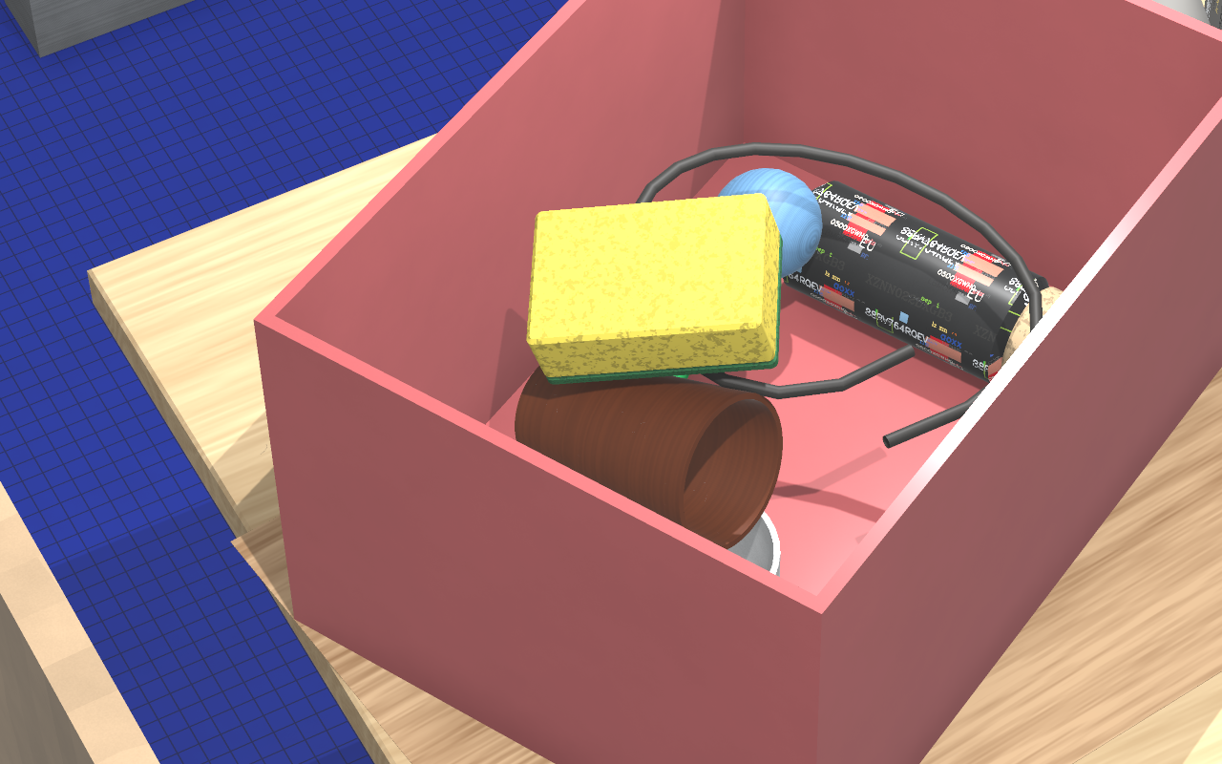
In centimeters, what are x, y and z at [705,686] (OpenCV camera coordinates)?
(4.1, 13.4, 166.8)

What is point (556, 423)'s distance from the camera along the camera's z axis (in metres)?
1.76

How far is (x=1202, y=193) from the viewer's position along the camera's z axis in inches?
70.28

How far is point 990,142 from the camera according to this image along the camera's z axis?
193.9 centimetres

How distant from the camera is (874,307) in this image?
6.338ft

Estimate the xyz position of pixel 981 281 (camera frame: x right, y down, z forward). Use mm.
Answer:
(187, -51, 1908)

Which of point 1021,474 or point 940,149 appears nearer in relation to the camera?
point 1021,474

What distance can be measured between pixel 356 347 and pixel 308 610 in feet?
0.48

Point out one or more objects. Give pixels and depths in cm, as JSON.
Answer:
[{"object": "sponge", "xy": [656, 289], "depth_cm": 171.4}]

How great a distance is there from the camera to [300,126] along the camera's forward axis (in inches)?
126.65

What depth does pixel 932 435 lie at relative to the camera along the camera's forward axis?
1920 mm

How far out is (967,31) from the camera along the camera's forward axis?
74.57 inches

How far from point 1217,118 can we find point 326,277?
421 millimetres

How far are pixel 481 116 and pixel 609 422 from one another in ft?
0.52

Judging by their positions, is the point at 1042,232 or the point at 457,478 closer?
the point at 457,478

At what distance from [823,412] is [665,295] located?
0.24 m

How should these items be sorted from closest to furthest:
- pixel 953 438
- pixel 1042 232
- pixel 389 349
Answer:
1. pixel 953 438
2. pixel 389 349
3. pixel 1042 232

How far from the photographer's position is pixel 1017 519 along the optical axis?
175.5 cm
